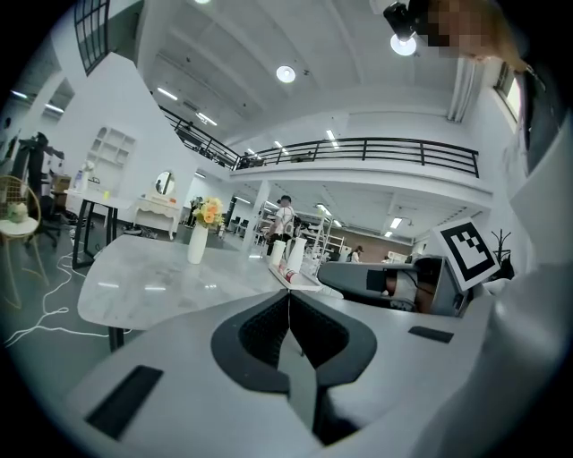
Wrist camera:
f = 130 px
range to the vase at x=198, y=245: 56.1 cm.
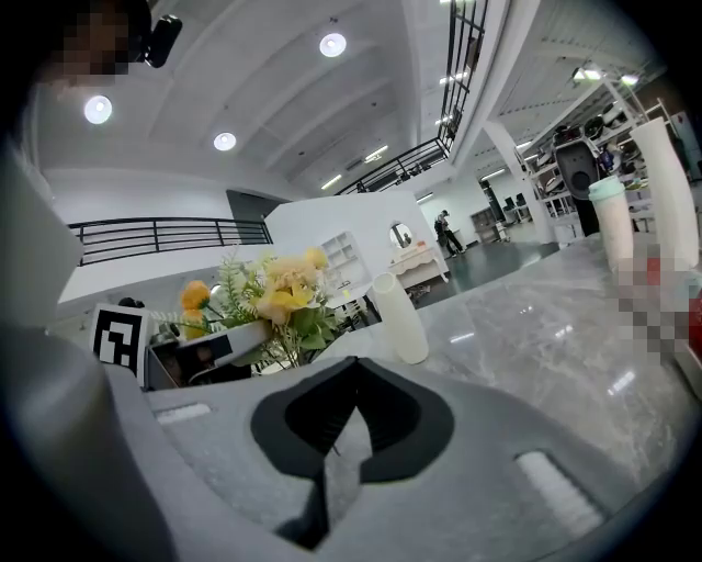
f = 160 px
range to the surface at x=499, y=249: 339.0 cm.
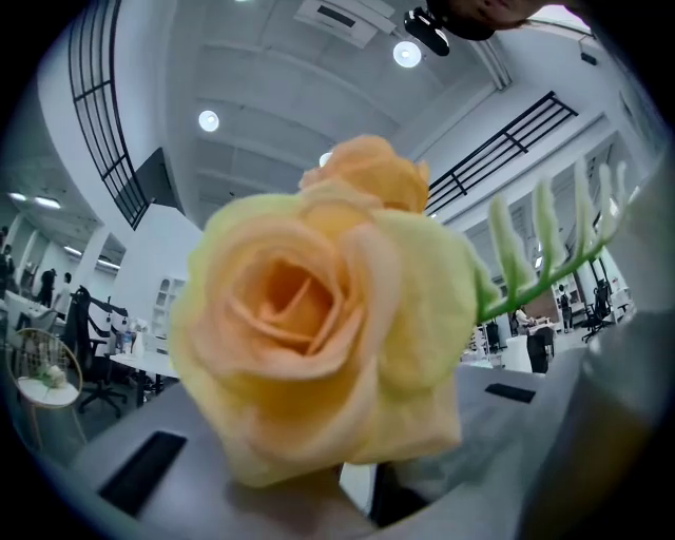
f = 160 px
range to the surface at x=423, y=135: 323.1 cm.
